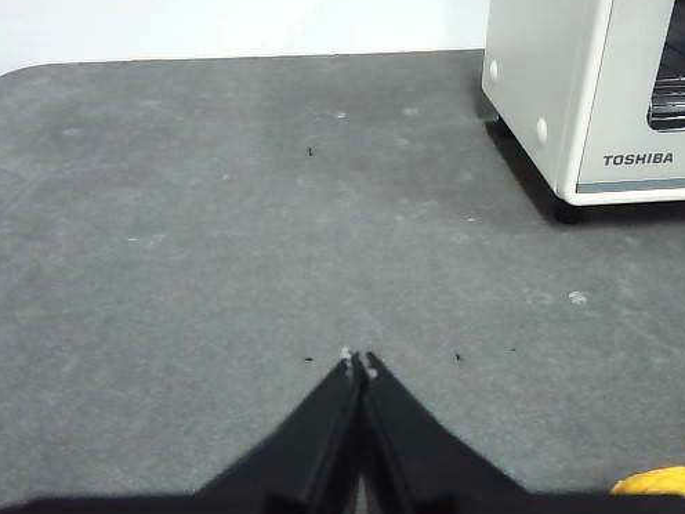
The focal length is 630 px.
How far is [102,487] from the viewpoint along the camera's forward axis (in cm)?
25.2

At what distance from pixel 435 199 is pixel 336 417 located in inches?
13.78

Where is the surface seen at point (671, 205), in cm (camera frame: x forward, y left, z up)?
(41.9, -22.2, 3.5)

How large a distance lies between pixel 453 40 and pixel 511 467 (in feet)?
1.949

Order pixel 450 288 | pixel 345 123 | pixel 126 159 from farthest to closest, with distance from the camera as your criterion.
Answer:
pixel 345 123 → pixel 126 159 → pixel 450 288

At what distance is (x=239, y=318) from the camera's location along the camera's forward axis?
13.16 inches

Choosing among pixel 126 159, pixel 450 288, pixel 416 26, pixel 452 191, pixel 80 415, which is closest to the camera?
pixel 80 415

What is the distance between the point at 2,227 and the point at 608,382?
379 millimetres

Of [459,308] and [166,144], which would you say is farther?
[166,144]

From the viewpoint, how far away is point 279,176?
18.67 inches

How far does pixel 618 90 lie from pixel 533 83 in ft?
0.263

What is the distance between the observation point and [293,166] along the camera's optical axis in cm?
48.8

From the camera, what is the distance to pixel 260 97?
620mm

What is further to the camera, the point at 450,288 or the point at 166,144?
the point at 166,144

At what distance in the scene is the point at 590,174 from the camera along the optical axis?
364mm

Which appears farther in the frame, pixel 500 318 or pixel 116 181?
pixel 116 181

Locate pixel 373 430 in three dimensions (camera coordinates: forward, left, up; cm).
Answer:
(10.0, -0.5, -2.8)

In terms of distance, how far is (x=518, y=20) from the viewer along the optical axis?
1.402 feet

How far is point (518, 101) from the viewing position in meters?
0.439

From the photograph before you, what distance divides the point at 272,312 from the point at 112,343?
8.1cm

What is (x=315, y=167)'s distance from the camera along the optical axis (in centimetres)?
48.4

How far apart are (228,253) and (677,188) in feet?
0.894

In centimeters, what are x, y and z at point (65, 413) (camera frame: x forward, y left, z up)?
(28.3, 12.2, -6.9)
